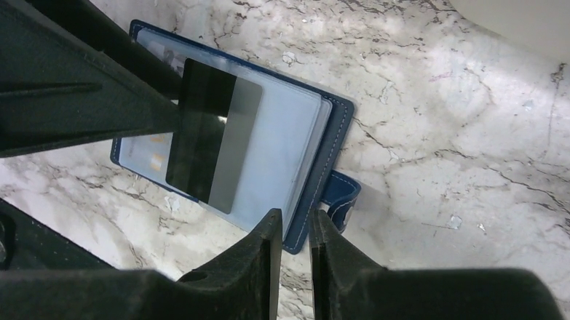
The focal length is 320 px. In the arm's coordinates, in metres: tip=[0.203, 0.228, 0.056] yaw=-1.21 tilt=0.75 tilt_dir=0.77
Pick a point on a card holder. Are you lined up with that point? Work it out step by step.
Card holder: at (328, 188)
Spot straight below the gripper: (322, 195)
Offset right in the picture ≈ 0.003 m
Offset up in the picture ≈ 0.003 m
Picture right, in the arm's axes = (cos(yaw), sin(yaw)) = (cos(-1.21), sin(-1.21)) = (0.353, -0.936)
Picture up, in the arm's axes = (-sin(yaw), cos(yaw)) = (0.936, 0.353)
Move = offset right * picture right + offset up * picture up = 0.003 * (0.353, -0.936) + 0.003 * (0.936, 0.353) = (0.004, -0.002) m
Goal = tip + move = (0.203, 0.228) + (0.004, -0.002) = (0.207, 0.226) m
Length of the move = sqrt(0.004^2 + (-0.002)^2) = 0.004 m
Lined up (within 0.02 m)? 0.004 < 0.02, so yes
